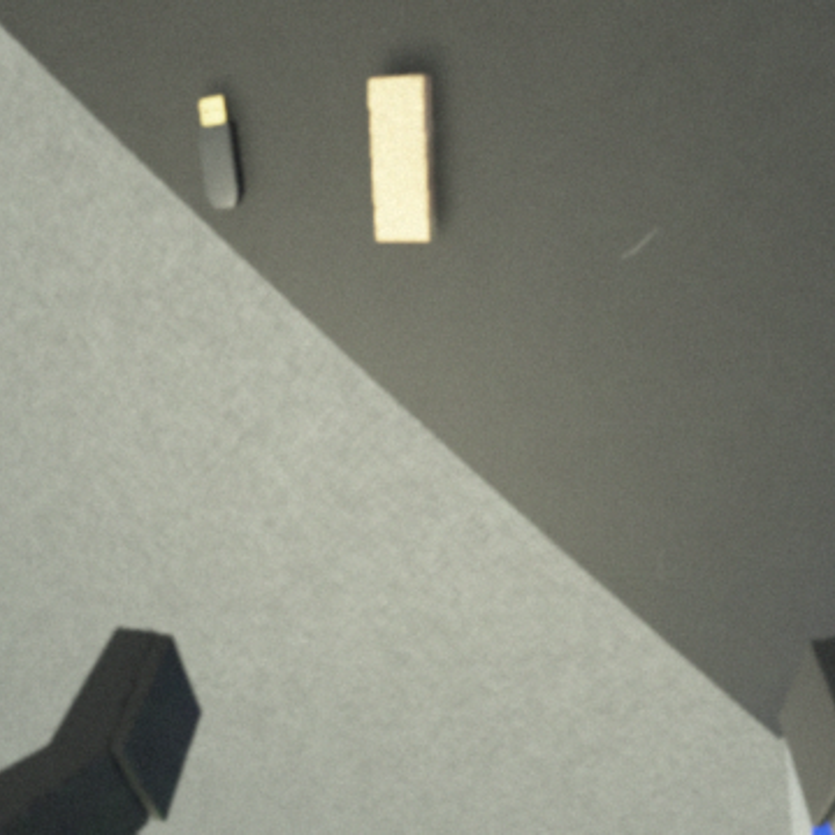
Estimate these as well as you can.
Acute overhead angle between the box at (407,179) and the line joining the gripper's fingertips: 88°
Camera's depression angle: 61°
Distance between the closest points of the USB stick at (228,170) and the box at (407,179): 66 millimeters
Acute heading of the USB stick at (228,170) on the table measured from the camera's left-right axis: 83°
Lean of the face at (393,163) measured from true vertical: 90°
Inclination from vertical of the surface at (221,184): 89°
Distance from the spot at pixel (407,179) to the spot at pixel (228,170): 85 millimeters
